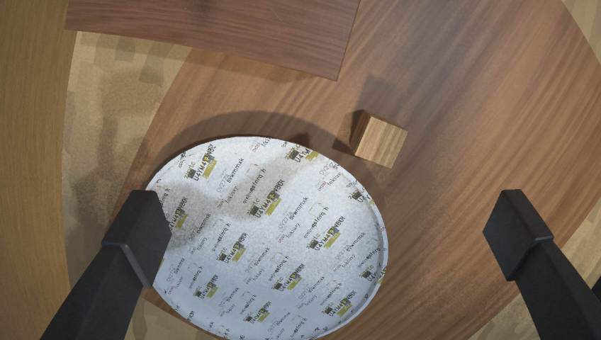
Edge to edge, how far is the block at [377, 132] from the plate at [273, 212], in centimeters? 1.4 cm.
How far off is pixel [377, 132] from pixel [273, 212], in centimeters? 10.5 cm.
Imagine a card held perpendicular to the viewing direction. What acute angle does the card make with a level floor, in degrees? 21°.
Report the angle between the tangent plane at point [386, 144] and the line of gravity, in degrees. 90°.
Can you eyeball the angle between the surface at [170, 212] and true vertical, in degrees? 88°.
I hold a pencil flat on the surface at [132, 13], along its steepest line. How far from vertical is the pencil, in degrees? 90°.
